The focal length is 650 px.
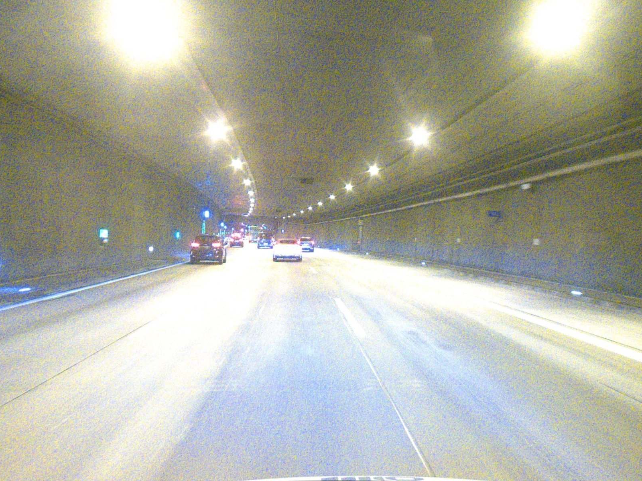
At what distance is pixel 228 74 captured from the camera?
1531cm

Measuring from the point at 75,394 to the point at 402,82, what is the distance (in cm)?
1095

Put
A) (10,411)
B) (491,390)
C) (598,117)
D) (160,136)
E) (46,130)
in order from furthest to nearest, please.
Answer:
1. (160,136)
2. (46,130)
3. (598,117)
4. (491,390)
5. (10,411)

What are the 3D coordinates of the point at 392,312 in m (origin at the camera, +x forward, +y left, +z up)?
(13.15, -1.45, -1.39)

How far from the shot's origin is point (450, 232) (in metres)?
34.6

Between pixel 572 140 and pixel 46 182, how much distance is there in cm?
1565

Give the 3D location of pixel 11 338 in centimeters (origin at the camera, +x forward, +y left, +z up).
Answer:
(955, 449, -135)

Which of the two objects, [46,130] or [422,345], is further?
[46,130]

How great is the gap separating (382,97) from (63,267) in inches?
476

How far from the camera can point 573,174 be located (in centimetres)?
1986

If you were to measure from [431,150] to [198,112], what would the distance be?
9811 millimetres

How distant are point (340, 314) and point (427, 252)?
27.2m

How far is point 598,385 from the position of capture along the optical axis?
6719 mm

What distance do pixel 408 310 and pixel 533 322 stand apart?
271 cm

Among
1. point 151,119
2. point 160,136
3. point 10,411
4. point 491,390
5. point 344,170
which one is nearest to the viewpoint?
point 10,411

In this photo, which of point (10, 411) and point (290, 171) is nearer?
point (10, 411)

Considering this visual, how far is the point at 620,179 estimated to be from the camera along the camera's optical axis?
55.6ft

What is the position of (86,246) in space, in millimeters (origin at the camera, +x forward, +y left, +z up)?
(24120, 8635, -201)

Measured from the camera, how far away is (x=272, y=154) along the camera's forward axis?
2979 cm

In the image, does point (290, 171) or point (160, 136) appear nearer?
point (160, 136)

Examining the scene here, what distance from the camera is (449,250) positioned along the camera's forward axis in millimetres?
34517

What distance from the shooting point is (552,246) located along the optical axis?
69.6 ft

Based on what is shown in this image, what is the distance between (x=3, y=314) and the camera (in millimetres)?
12516
